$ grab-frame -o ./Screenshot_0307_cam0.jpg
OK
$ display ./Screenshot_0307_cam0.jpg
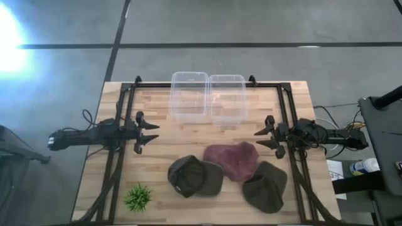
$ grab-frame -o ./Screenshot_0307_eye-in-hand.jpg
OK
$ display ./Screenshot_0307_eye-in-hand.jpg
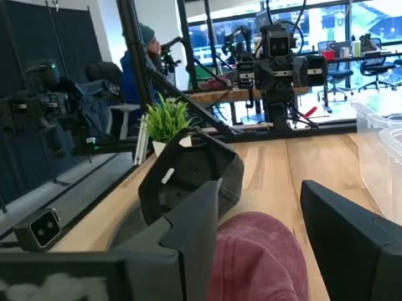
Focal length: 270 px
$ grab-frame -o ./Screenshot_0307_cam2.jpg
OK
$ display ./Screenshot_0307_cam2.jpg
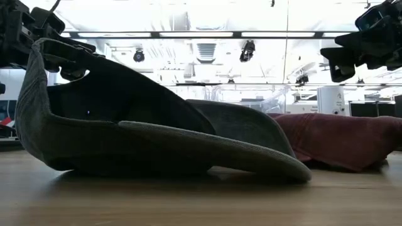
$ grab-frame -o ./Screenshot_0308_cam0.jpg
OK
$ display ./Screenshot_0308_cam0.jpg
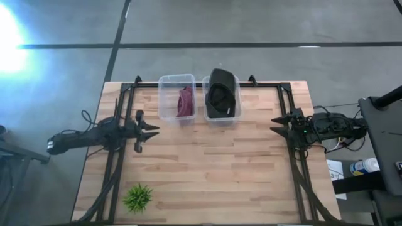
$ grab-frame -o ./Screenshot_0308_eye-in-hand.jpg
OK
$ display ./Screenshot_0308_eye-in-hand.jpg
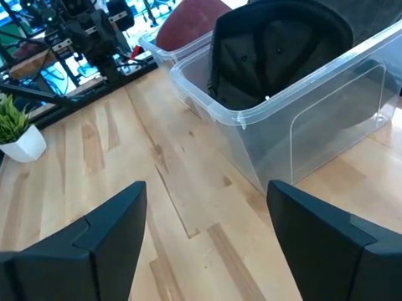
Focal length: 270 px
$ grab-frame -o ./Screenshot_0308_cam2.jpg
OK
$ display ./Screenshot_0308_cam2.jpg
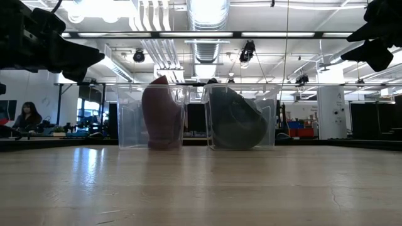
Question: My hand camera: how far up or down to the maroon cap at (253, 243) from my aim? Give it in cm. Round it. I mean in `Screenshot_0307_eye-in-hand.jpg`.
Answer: 11 down

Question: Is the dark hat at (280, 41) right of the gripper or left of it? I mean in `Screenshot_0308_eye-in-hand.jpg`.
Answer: right

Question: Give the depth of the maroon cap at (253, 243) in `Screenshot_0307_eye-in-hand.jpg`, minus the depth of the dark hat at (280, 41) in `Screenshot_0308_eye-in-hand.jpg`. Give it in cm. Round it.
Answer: -13

